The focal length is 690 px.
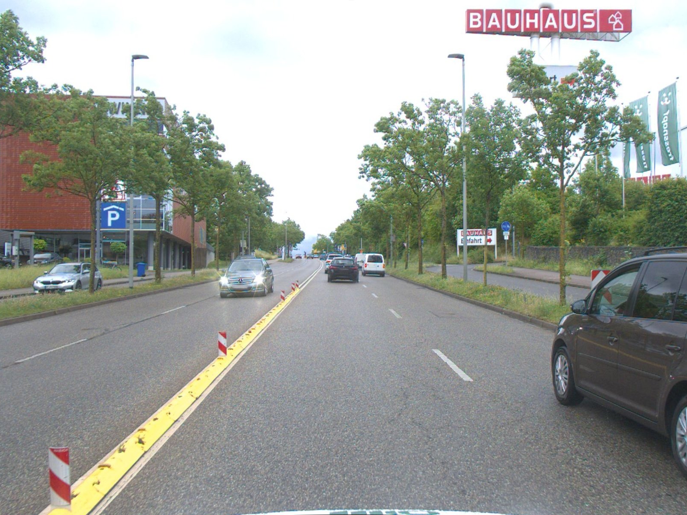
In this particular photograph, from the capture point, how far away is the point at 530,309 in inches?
749

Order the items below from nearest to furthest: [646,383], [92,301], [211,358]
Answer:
1. [646,383]
2. [211,358]
3. [92,301]

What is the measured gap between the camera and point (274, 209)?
66808 mm

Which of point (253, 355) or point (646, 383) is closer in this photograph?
point (646, 383)

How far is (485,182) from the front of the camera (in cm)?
2640

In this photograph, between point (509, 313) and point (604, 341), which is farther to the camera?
point (509, 313)

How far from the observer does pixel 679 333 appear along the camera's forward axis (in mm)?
5202

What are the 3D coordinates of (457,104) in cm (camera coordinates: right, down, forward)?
(601, -771, 3642)

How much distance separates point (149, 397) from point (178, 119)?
32582mm

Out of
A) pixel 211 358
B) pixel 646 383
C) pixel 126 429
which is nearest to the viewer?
pixel 646 383

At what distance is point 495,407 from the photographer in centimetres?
711

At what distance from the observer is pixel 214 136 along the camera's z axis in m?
35.7

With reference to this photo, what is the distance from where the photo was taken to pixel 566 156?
17582 mm

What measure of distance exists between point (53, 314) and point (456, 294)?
1542 cm

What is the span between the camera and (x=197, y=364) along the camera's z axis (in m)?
9.69

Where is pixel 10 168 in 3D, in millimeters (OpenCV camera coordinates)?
(-34709, -8806, 72541)

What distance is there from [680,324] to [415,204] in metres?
51.2

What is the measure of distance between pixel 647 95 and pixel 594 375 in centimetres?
3620

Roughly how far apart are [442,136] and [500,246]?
4106 cm

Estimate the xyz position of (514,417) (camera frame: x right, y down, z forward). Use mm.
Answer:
(1672, 1498, 6784)

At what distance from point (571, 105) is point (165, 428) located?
47.9ft

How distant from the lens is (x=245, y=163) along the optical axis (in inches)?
2555

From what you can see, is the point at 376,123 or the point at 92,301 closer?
the point at 92,301
